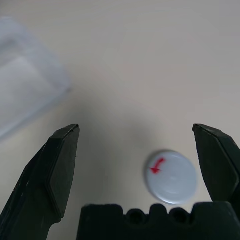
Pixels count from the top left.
Which is the closer of the two, the point at 28,66 or the point at 17,204?
the point at 17,204

How far would I have to move to get from the point at 191,217 to the point at 28,66 in a straight line (inches)?
10.7 in

Give me the depth of the point at 28,222. (Unit: inches)
2.6 in

If I'm looking through this camera, how far away is the point at 57,206 (inches)?
3.1 in

Estimate the camera's range to the point at 56,177. (Unit: inches)
3.2 in

